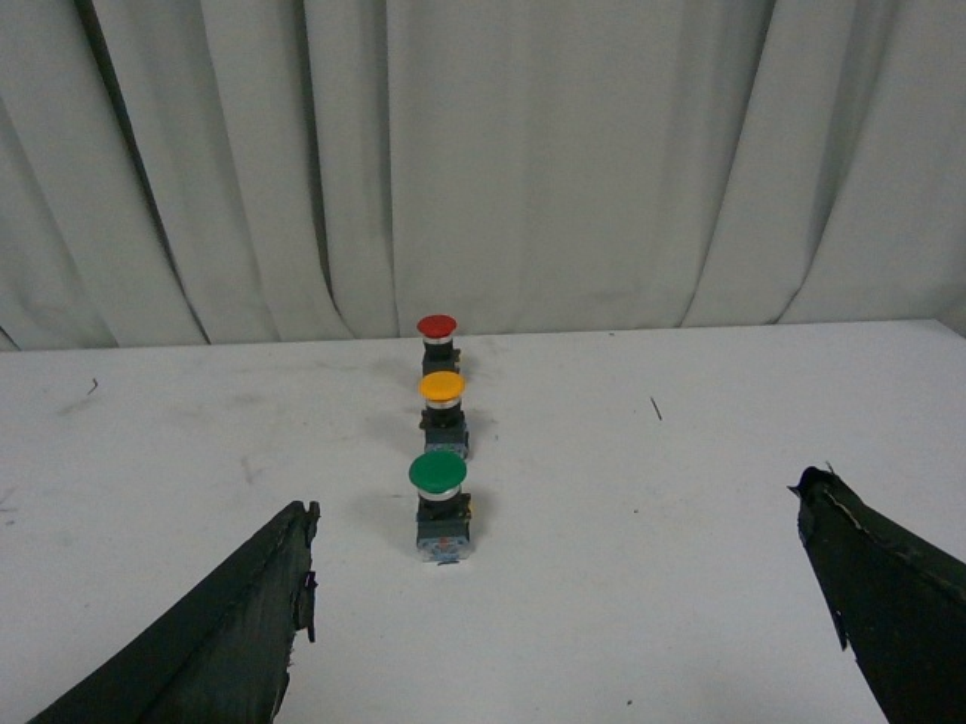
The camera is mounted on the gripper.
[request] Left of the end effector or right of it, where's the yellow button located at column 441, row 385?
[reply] left
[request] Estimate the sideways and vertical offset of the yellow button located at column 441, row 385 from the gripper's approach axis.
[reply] left by 1.7 inches / down by 7.1 inches
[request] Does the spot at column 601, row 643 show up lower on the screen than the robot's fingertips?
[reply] yes
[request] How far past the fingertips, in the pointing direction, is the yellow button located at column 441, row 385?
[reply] 13.1 inches
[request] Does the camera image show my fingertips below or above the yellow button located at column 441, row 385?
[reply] below
